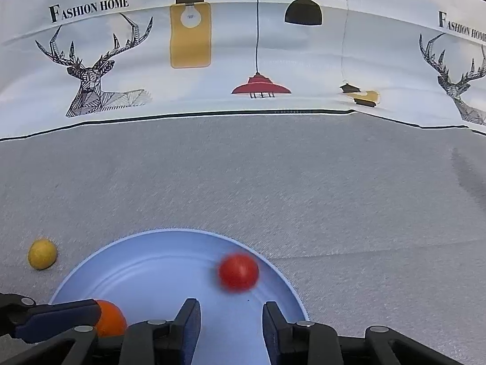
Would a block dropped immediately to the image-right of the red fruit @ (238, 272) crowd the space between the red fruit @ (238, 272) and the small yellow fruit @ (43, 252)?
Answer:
No
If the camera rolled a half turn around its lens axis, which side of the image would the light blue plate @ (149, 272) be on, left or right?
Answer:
Right
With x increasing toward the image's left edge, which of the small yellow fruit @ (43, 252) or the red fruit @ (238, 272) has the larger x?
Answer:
The small yellow fruit
